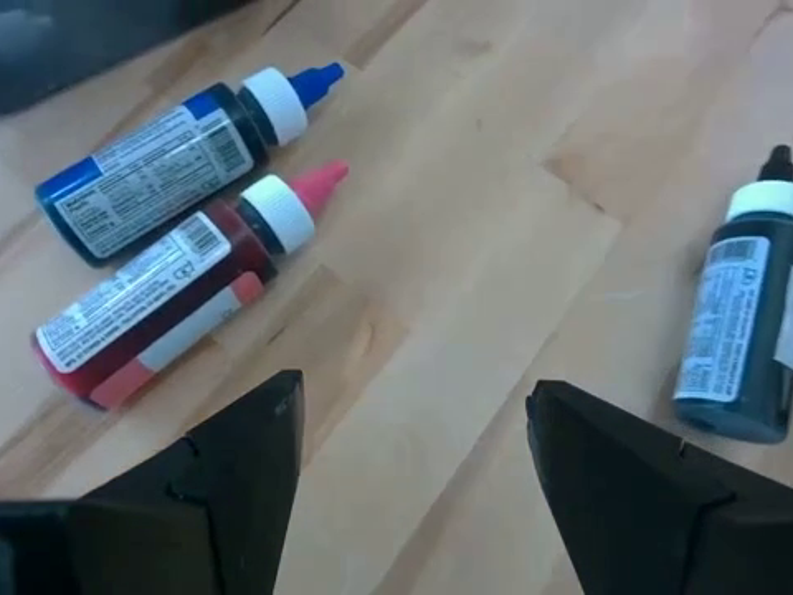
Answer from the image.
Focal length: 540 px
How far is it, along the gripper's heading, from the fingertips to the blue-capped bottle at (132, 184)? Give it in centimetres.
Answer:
8cm
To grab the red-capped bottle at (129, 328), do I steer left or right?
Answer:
Left
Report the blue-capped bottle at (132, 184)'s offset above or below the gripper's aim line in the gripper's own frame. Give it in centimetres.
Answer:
Up by 3cm
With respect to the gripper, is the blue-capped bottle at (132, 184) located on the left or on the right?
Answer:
Left
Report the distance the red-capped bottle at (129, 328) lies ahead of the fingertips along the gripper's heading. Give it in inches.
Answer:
2in
